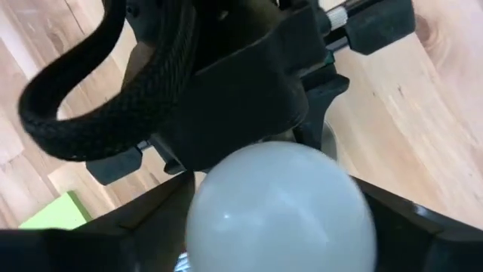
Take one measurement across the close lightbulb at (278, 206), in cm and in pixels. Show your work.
Actual size ≈ 5.7 cm
Edge pixels: (191, 206), (368, 206)
Size in pixels = 368 - 191 = 177 px
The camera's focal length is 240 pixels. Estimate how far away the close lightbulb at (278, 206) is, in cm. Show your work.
Depth = focal length · actual size / size in pixels = 240 · 5.7 / 177 = 7.7 cm
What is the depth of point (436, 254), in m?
0.057
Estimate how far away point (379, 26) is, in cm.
10.6
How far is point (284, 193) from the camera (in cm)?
7.1
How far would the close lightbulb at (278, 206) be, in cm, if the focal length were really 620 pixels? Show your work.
Depth = focal length · actual size / size in pixels = 620 · 5.7 / 177 = 20.0 cm
